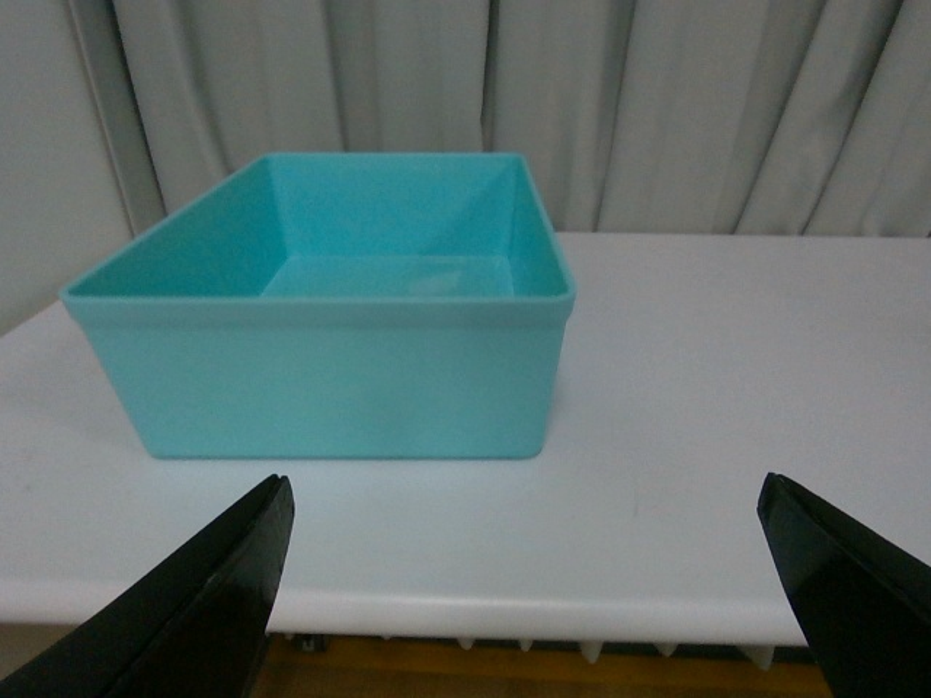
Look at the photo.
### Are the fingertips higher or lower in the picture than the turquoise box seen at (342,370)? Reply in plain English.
The fingertips are lower in the picture.

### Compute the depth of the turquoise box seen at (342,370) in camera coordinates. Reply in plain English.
The turquoise box sits 29.4 cm from the camera.

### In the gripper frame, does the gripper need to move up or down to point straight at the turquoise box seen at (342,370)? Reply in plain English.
Shift down.

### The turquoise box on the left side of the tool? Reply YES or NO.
YES

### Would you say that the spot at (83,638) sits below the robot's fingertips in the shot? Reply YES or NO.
YES.

